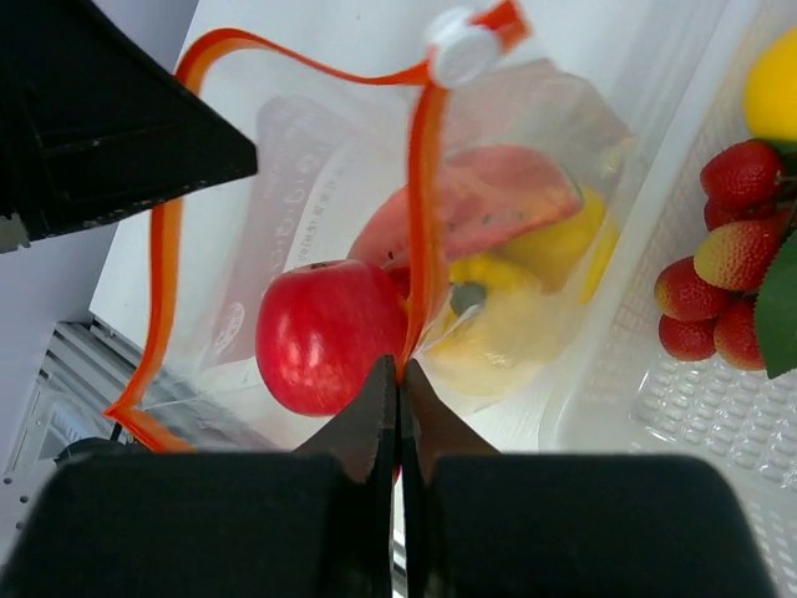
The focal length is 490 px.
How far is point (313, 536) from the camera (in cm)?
3.2
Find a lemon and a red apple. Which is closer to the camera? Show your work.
Lemon: at (775, 87), depth ≈ 25.0 cm
Red apple: at (326, 338), depth ≈ 17.4 cm
Comparison: 17.4 < 25.0
Closer to the camera: red apple
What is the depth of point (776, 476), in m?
0.305
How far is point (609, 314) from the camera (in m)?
0.267
